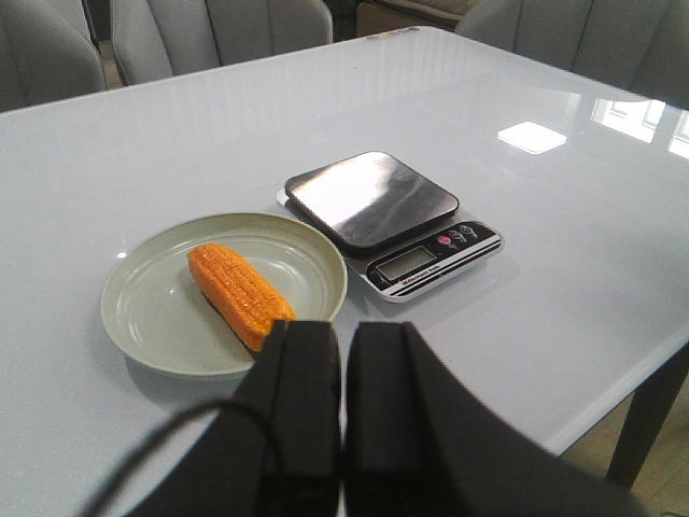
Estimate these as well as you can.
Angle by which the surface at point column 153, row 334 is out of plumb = 80°
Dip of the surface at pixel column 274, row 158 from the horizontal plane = 0°
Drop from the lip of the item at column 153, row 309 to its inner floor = 22 millimetres
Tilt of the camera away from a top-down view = 51°
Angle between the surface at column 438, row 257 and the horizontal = 2°
